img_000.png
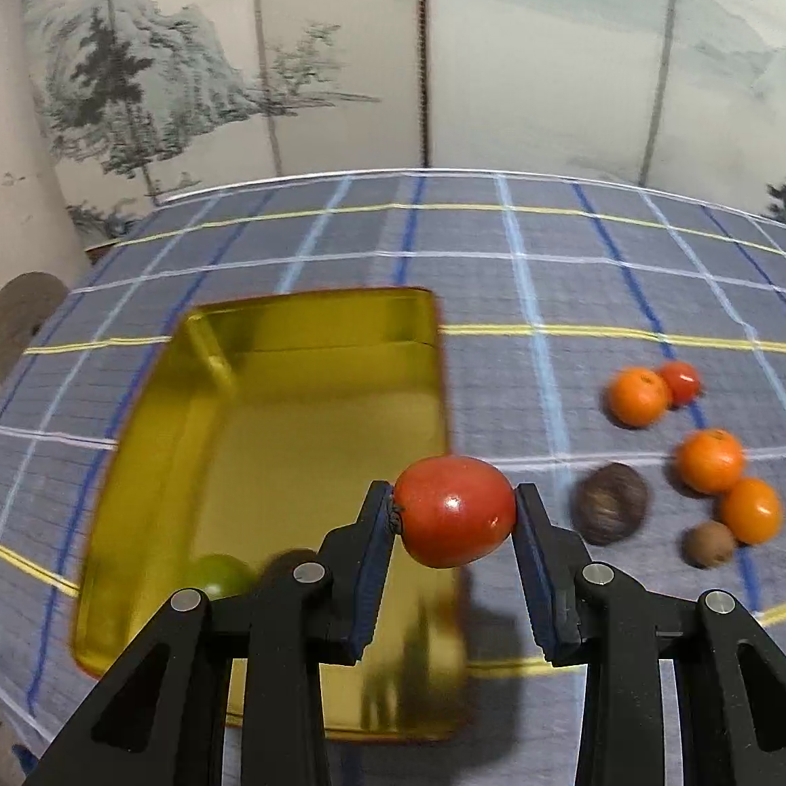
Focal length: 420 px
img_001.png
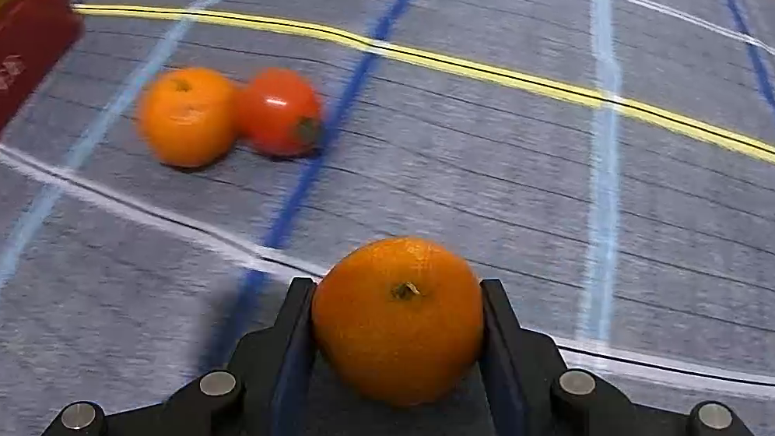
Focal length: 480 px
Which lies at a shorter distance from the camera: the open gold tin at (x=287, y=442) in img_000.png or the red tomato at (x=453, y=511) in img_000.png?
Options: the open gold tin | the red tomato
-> the red tomato
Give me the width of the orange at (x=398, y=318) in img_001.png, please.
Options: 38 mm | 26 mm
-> 38 mm
